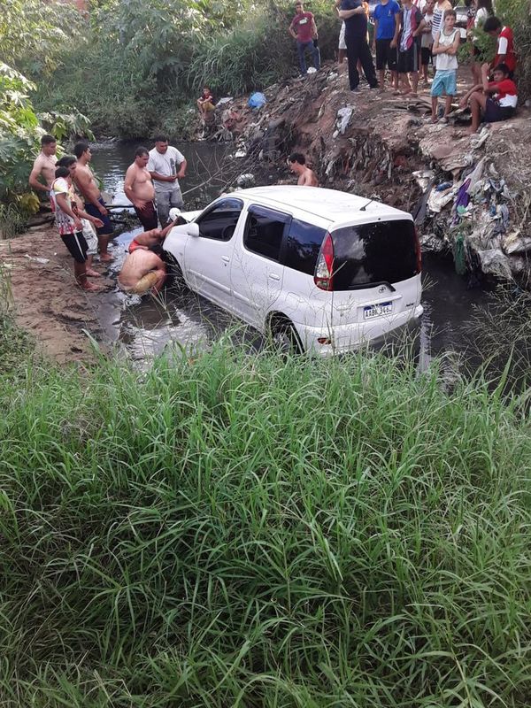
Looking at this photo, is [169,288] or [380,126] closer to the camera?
[169,288]

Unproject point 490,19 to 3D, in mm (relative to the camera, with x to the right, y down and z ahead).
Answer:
(3881, -5757, 10469)

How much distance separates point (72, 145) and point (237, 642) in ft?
75.3

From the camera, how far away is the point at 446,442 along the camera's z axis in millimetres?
3668

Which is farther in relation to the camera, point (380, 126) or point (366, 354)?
point (380, 126)

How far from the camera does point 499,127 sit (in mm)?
9516

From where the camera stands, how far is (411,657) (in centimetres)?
264

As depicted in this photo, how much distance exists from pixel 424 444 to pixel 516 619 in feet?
3.64

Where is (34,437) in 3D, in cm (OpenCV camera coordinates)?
(-139, 50, 367)

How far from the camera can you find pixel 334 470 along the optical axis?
11.4 feet

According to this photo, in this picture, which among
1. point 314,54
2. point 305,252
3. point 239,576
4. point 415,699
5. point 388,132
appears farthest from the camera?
point 314,54

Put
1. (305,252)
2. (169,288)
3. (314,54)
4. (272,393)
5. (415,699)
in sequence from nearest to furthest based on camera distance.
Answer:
(415,699), (272,393), (305,252), (169,288), (314,54)

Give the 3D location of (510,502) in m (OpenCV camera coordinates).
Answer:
(1.33, 0.80, 3.29)

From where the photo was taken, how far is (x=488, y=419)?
12.6 ft

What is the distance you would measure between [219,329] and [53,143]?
5.02 m

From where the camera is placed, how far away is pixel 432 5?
44.6ft

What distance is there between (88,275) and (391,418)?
6.88 metres

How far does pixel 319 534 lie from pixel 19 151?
9.67m

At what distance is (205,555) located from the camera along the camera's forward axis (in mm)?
3273

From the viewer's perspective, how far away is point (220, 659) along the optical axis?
8.84 feet

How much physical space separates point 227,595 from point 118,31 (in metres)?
28.7

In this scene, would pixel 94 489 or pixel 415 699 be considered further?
pixel 94 489

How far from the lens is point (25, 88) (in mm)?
11852
